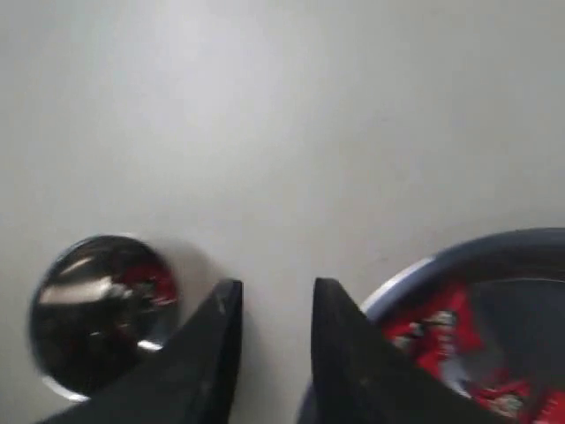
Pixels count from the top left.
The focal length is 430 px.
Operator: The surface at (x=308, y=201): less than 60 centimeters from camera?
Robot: yes
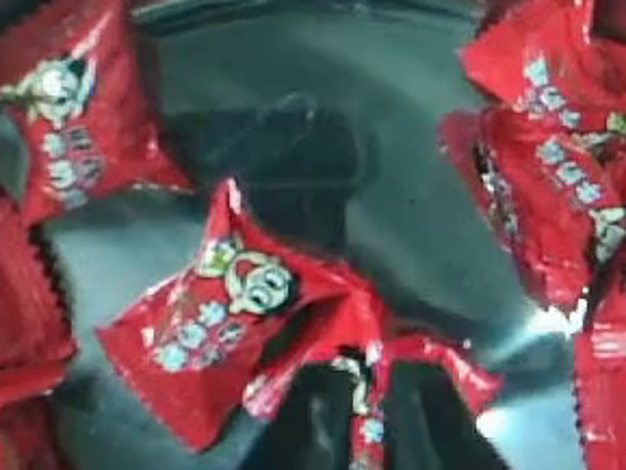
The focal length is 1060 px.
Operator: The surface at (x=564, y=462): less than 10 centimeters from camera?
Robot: no
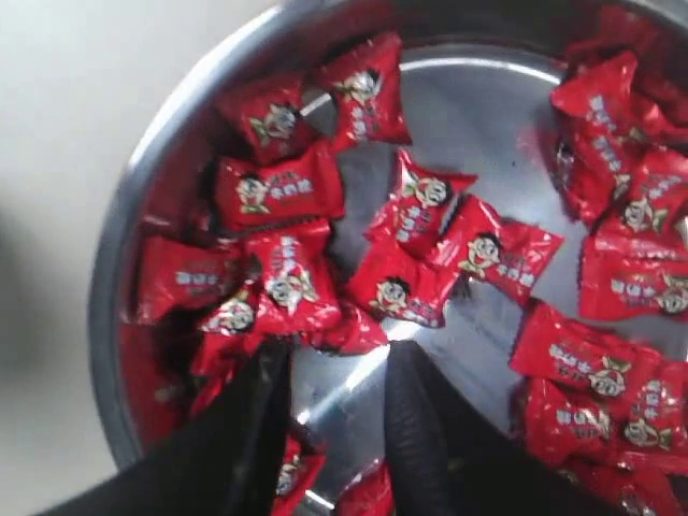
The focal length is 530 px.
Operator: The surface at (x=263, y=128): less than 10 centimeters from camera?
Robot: no
